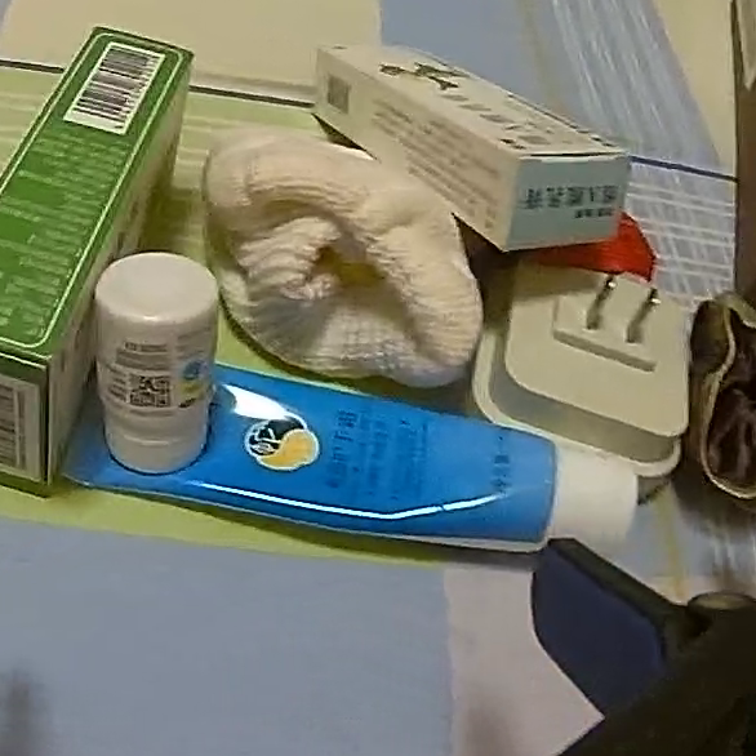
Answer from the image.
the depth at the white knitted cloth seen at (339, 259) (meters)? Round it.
0.24 m
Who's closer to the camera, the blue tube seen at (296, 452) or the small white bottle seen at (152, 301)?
the small white bottle
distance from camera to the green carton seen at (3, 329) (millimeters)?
190 mm
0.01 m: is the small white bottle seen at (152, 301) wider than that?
yes
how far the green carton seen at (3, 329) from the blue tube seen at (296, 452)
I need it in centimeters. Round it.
8 cm
